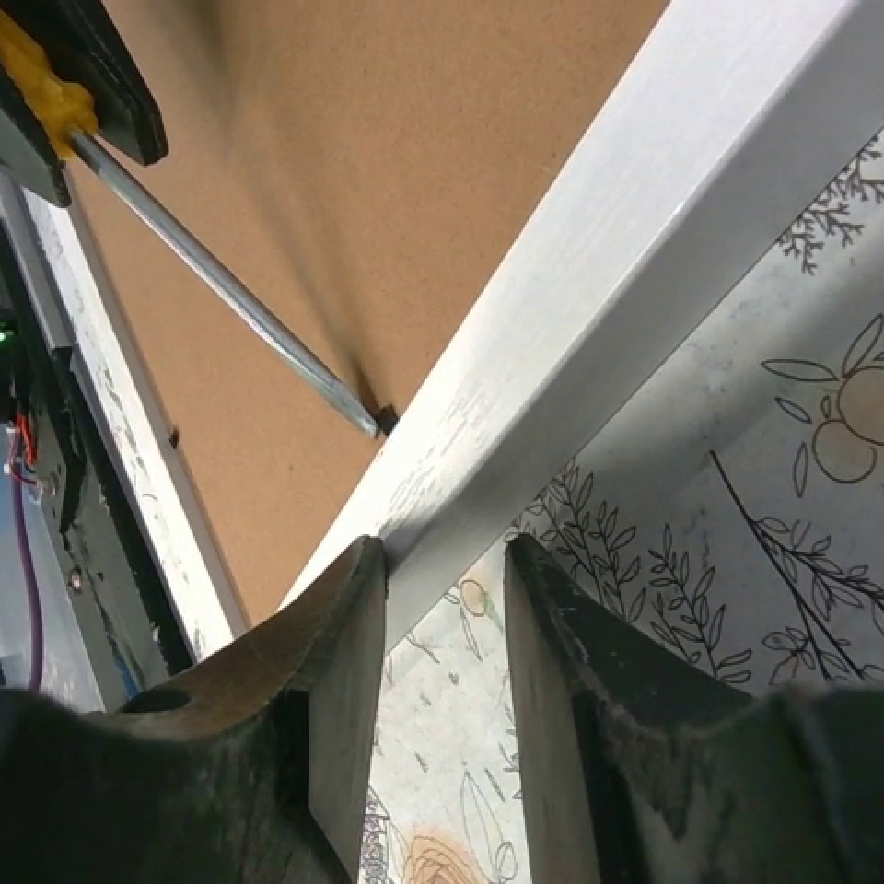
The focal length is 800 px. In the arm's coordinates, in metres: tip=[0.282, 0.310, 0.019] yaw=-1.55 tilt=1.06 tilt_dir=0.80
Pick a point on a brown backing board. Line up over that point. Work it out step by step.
Brown backing board: pixel (380, 118)
Spot straight below the gripper: (445, 549)
Error right in the image ≈ -0.011 m
Error up in the image ≈ 0.077 m
Image right, in the arm's axes = (cos(yaw), sin(yaw)) = (cos(-1.55), sin(-1.55)) = (0.021, -1.000)
Image up, in the arm's axes = (-sin(yaw), cos(yaw)) = (1.000, 0.021)
Move = error right * image right + error up * image up = -0.011 * (0.021, -1.000) + 0.077 * (1.000, 0.021) = (0.077, 0.013) m
Target = tip + move = (0.282, 0.310) + (0.077, 0.013) = (0.359, 0.323) m
Length of the move = sqrt(0.077^2 + 0.013^2) = 0.078 m
Lined up before moving (within 0.02 m)? 0.078 >= 0.02, so no
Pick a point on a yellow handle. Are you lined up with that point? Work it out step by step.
Yellow handle: pixel (59, 100)
Spot straight below the gripper: (445, 549)
Error right in the image ≈ -0.073 m
Error up in the image ≈ 0.087 m
Image right, in the arm's axes = (cos(yaw), sin(yaw)) = (cos(-1.55), sin(-1.55)) = (0.021, -1.000)
Image up, in the arm's axes = (-sin(yaw), cos(yaw)) = (1.000, 0.021)
Move = error right * image right + error up * image up = -0.073 * (0.021, -1.000) + 0.087 * (1.000, 0.021) = (0.085, 0.075) m
Target = tip + move = (0.282, 0.310) + (0.085, 0.075) = (0.367, 0.385) m
Length of the move = sqrt(0.085^2 + 0.075^2) = 0.113 m
Lined up (within 0.02 m)? 0.113 >= 0.02, so no
